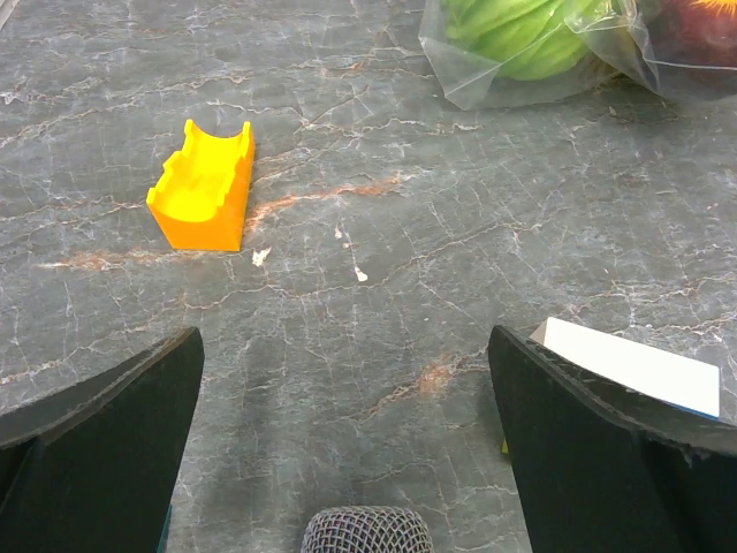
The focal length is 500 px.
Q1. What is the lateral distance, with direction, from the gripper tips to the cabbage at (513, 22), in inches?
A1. right: 3.0 inches

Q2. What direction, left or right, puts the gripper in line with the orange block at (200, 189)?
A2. left

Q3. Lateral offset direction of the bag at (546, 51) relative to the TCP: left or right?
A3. right

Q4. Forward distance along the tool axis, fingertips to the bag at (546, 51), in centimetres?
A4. 15.0 centimetres

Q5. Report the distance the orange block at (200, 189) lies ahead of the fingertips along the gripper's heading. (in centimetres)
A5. 9.0 centimetres

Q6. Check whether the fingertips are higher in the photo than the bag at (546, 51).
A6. no

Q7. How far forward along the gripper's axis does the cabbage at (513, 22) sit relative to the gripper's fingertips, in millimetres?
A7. 153 millimetres

